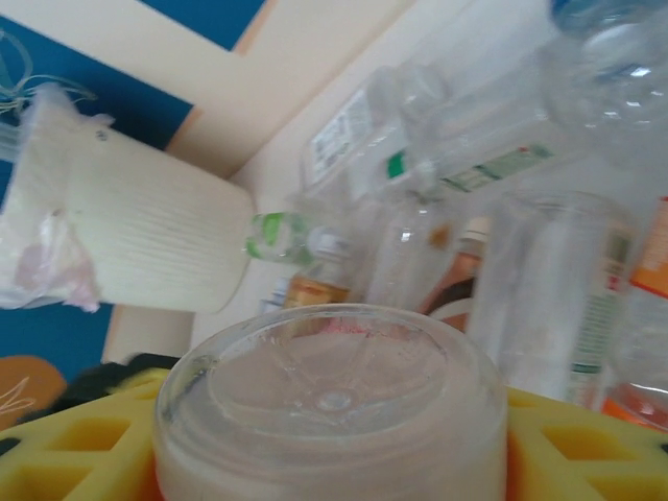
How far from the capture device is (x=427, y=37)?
412 mm

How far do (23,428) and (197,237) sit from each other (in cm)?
52.9

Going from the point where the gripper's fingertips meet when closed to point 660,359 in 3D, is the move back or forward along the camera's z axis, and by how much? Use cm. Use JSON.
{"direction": "forward", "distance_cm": 7.2}

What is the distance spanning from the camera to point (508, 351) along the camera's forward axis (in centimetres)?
20.4

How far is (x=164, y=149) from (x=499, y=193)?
23.93 inches

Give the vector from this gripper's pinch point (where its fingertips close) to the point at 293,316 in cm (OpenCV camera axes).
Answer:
(-1.0, -1.8, 0.1)

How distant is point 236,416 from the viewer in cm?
6.5

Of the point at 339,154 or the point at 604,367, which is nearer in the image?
the point at 604,367

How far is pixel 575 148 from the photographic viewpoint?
249 millimetres

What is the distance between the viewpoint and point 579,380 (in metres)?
0.185

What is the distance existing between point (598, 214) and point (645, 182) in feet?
0.214

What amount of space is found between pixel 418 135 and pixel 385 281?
0.121 m

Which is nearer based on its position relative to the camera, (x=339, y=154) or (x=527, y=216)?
(x=527, y=216)

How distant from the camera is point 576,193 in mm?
195

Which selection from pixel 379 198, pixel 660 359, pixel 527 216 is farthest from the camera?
pixel 379 198

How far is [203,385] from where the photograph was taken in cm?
7.4

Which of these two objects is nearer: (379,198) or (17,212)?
(379,198)

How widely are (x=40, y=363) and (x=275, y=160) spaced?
486 millimetres

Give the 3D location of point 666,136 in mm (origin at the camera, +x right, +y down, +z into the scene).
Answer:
(183, -63, 223)

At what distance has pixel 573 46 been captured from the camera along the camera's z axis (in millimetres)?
256

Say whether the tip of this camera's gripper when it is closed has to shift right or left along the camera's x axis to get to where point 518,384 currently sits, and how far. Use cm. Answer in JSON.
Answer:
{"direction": "right", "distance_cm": 8.9}

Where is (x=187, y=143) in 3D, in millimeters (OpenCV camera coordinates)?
(-248, -184, 702)

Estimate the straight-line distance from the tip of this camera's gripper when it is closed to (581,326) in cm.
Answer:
14.5

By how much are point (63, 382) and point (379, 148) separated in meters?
0.626

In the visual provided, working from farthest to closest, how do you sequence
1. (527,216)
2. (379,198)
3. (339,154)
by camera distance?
1. (339,154)
2. (379,198)
3. (527,216)

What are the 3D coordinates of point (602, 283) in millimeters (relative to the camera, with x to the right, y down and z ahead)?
(125, 15, 187)

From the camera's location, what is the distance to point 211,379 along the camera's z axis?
0.248 ft
